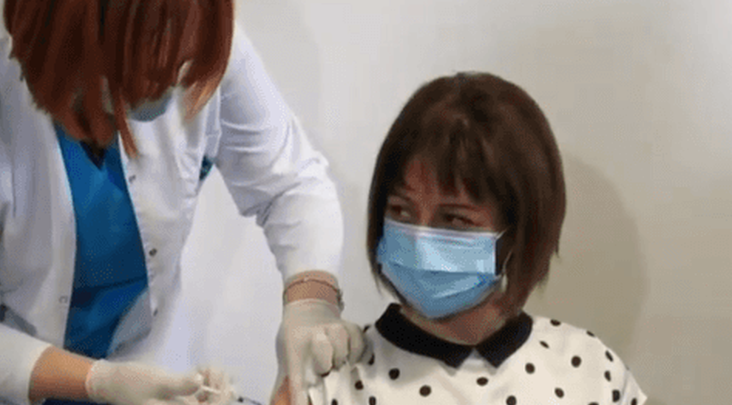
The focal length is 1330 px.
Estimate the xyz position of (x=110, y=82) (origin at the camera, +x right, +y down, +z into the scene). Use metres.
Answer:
(-0.25, -0.12, 1.30)

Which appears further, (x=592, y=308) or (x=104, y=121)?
(x=592, y=308)

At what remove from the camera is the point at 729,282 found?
2.18 metres

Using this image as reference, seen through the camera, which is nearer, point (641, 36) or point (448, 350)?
point (448, 350)

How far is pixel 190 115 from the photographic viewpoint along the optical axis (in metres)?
1.48

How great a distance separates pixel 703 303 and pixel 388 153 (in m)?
0.94

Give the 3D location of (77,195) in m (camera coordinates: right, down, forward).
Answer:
(-0.32, -0.01, 1.48)

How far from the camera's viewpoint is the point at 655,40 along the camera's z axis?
2.07 metres

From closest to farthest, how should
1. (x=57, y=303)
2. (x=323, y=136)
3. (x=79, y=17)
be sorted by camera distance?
(x=79, y=17)
(x=57, y=303)
(x=323, y=136)

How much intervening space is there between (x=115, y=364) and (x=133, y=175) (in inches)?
8.5

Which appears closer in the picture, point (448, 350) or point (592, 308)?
point (448, 350)

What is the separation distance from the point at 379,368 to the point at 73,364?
344 mm

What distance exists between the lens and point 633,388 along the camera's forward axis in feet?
4.93

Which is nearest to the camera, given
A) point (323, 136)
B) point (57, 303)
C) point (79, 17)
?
point (79, 17)

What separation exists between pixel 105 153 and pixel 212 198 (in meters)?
0.46

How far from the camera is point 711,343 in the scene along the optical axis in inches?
86.6

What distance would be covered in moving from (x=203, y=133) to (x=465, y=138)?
34 cm

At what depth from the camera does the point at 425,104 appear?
1419 mm

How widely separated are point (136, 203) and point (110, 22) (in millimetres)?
300

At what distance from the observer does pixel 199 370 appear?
4.87ft

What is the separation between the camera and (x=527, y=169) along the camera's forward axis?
140 cm

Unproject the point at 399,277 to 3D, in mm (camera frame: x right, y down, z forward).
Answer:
(35, 80, 1421)

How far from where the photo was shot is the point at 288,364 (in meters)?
1.47
